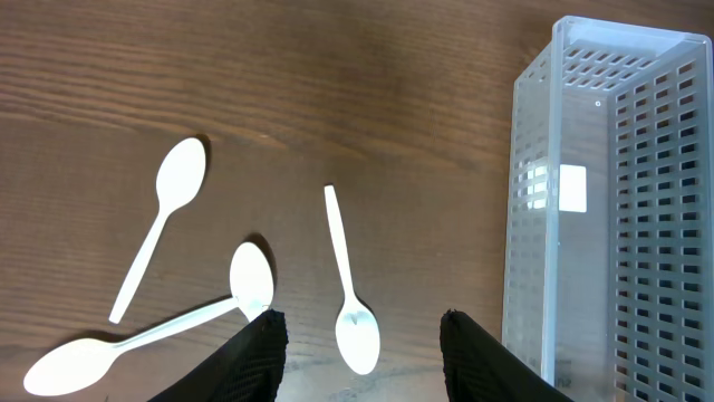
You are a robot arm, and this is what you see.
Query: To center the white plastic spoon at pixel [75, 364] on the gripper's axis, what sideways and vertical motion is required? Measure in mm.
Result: left by 234 millimeters, then down by 178 millimeters
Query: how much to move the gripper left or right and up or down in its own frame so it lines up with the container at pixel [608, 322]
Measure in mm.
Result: right by 236 millimeters, then down by 179 millimeters
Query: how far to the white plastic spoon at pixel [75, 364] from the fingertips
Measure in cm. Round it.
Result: 32 centimeters
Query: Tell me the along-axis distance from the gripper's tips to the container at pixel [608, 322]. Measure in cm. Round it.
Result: 18 centimeters
